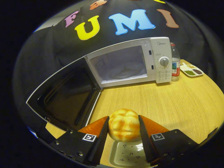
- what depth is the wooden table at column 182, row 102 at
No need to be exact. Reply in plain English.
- The wooden table at column 182, row 102 lies at roughly 0.18 meters from the camera.
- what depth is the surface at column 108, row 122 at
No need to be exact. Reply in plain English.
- The surface at column 108, row 122 lies at roughly 0.12 meters from the camera.
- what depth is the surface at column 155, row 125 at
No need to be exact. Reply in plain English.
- The surface at column 155, row 125 lies at roughly 0.08 meters from the camera.
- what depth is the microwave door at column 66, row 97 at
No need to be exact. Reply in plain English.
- The microwave door at column 66, row 97 lies at roughly 0.22 meters from the camera.
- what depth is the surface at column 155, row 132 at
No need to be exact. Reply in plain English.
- The surface at column 155, row 132 lies at roughly 0.06 meters from the camera.
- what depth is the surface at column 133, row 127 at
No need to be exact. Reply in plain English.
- The surface at column 133, row 127 lies at roughly 0.10 meters from the camera.
